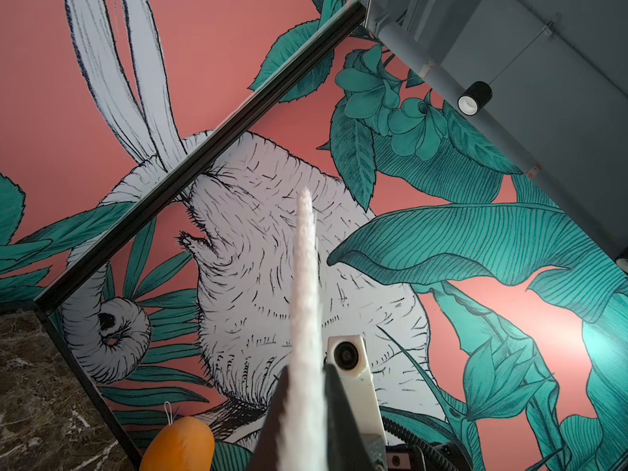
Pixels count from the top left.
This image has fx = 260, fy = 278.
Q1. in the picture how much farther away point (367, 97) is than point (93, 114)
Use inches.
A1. Behind point (93, 114), at a greater camera distance, sits point (367, 97), by 9.0 inches.

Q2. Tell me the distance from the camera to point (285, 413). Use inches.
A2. The distance from the camera to point (285, 413) is 2.8 inches.

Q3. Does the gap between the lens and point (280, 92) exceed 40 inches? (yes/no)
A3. No

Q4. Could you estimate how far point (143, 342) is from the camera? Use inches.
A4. From the viewpoint of this photo, point (143, 342) is 22.9 inches away.

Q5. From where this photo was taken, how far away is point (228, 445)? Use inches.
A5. The depth of point (228, 445) is 21.9 inches.

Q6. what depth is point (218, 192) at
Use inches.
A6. Looking through the camera, point (218, 192) is about 24.0 inches away.

